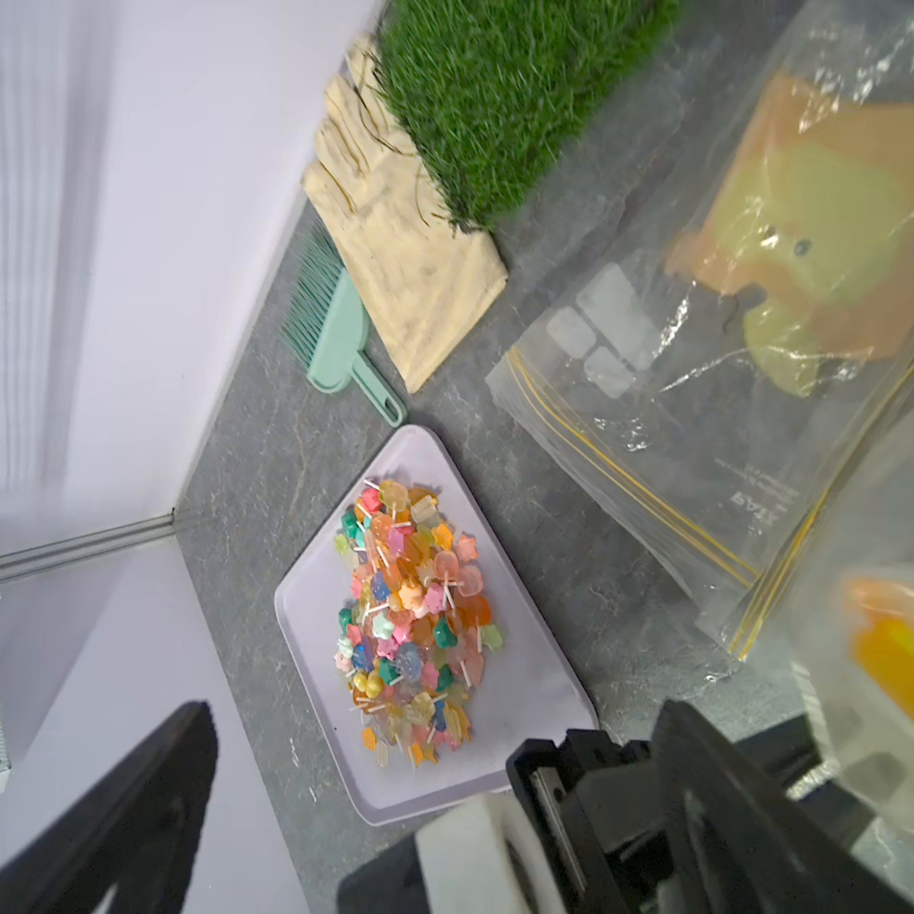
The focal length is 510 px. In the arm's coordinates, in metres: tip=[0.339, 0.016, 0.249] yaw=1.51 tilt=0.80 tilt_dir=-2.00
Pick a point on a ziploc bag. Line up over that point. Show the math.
Ziploc bag: at (712, 366)
Spot straight below the gripper: (754, 482)
Error right in the picture: about -0.025 m
Error up in the picture: about 0.054 m
Picture right, in the arm's axes = (cos(yaw), sin(yaw)) = (cos(1.51), sin(1.51)) = (0.061, 0.998)
Picture up, in the arm's axes = (-sin(yaw), cos(yaw)) = (-0.998, 0.061)
Move = error right * picture right + error up * picture up = -0.025 * (0.061, 0.998) + 0.054 * (-0.998, 0.061) = (-0.055, -0.022) m
Goal = tip + move = (0.339, 0.016) + (-0.055, -0.022) = (0.284, -0.006) m
Distance to move = sqrt((-0.055)^2 + (-0.022)^2) = 0.059 m
Lined up to begin with (within 0.02 m)? 0.059 >= 0.02, so no
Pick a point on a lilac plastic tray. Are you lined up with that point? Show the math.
Lilac plastic tray: at (529, 699)
Spot straight below the gripper: (754, 482)
Error right in the picture: about -0.125 m
Error up in the picture: about -0.182 m
Picture right, in the arm's axes = (cos(yaw), sin(yaw)) = (cos(1.51), sin(1.51)) = (0.061, 0.998)
Picture up, in the arm's axes = (-sin(yaw), cos(yaw)) = (-0.998, 0.061)
Move = error right * picture right + error up * picture up = -0.125 * (0.061, 0.998) + (-0.182) * (-0.998, 0.061) = (0.174, -0.136) m
Goal = tip + move = (0.339, 0.016) + (0.174, -0.136) = (0.513, -0.120) m
Distance to move = sqrt(0.174^2 + (-0.136)^2) = 0.221 m
Lined up (within 0.02 m)? 0.221 >= 0.02, so no
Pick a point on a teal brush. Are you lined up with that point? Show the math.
Teal brush: at (327, 325)
Spot straight below the gripper: (754, 482)
Error right in the picture: about -0.358 m
Error up in the picture: about 0.075 m
Picture right, in the arm's axes = (cos(yaw), sin(yaw)) = (cos(1.51), sin(1.51)) = (0.061, 0.998)
Picture up, in the arm's axes = (-sin(yaw), cos(yaw)) = (-0.998, 0.061)
Move = error right * picture right + error up * picture up = -0.358 * (0.061, 0.998) + 0.075 * (-0.998, 0.061) = (-0.097, -0.353) m
Goal = tip + move = (0.339, 0.016) + (-0.097, -0.353) = (0.242, -0.337) m
Distance to move = sqrt((-0.097)^2 + (-0.353)^2) = 0.366 m
Lined up (within 0.02 m)? 0.366 >= 0.02, so no
